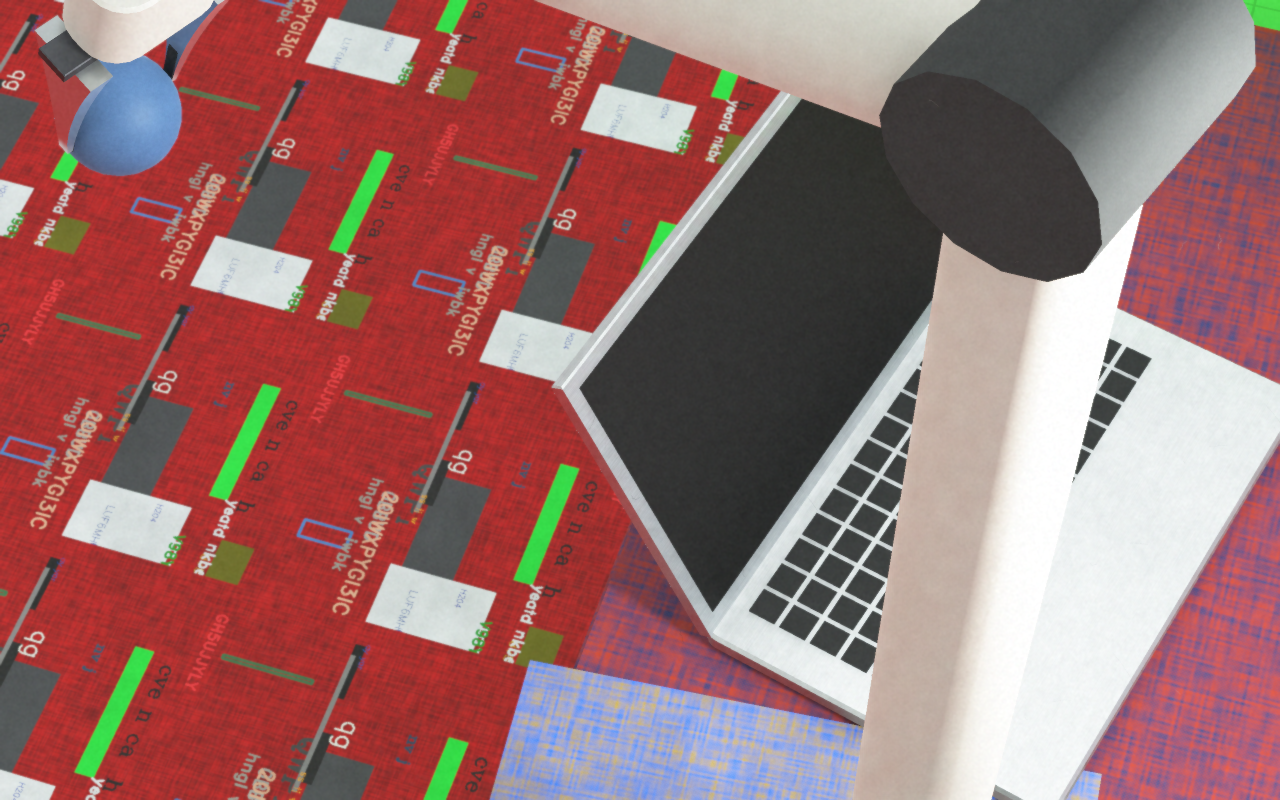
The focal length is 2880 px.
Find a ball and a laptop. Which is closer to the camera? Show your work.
Ball: pixel (130, 120), depth ≈ 127.4 cm
Laptop: pixel (810, 428), depth ≈ 159.1 cm
Comparison: 127.4 < 159.1
Closer: ball
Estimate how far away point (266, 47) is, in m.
2.857
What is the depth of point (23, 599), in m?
2.505
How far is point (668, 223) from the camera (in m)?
2.726
